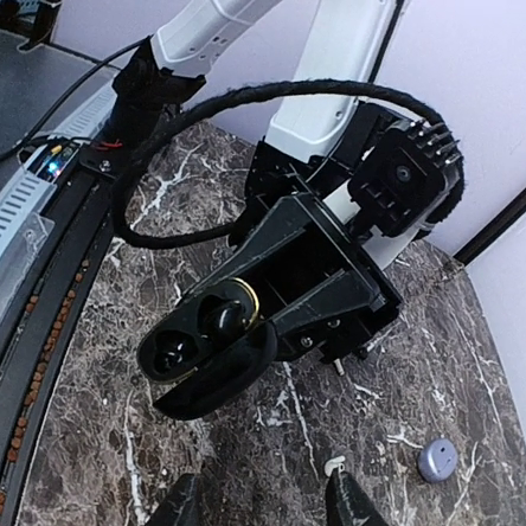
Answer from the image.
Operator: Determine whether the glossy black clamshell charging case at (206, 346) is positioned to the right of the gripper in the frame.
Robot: no
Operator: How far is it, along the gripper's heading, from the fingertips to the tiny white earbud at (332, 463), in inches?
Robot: I'd say 7.4in.
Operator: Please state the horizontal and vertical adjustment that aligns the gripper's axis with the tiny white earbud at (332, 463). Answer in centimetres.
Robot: It's 6.5cm right and 22.1cm down.
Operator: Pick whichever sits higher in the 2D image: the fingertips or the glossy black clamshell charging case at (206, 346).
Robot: The glossy black clamshell charging case at (206, 346) is higher in the 2D image.
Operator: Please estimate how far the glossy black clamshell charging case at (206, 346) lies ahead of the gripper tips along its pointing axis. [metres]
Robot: It's 0.061m.
